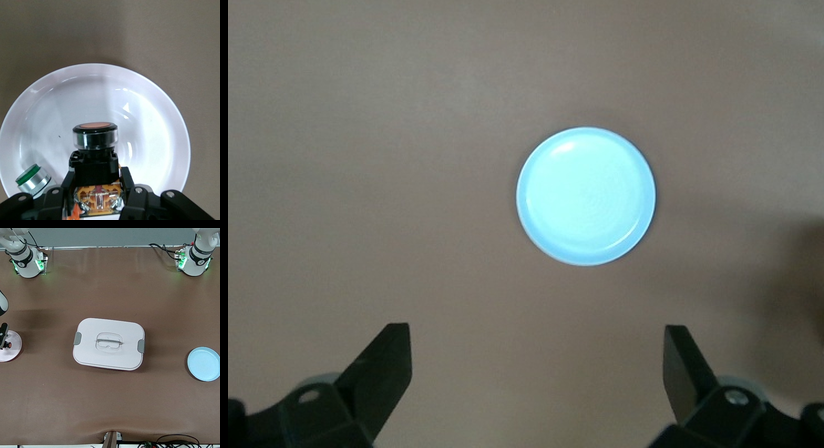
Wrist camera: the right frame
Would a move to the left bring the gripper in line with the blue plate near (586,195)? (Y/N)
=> N
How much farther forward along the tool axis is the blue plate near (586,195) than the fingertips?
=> 0.428 meters
